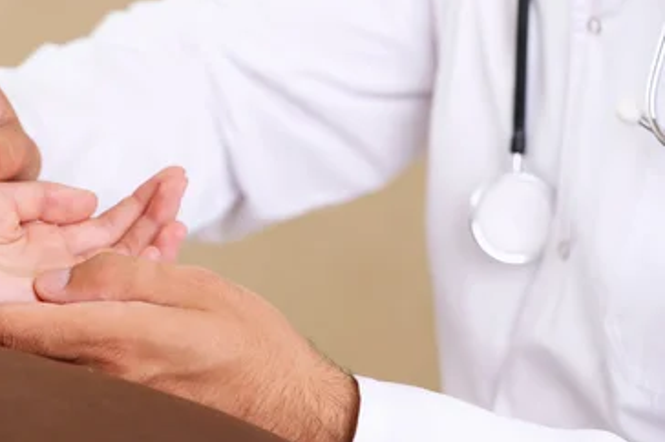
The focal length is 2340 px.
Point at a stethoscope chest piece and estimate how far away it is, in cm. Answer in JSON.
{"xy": [512, 218], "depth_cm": 114.5}
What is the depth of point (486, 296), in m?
1.19
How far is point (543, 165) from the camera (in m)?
1.16
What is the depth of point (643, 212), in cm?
108.1
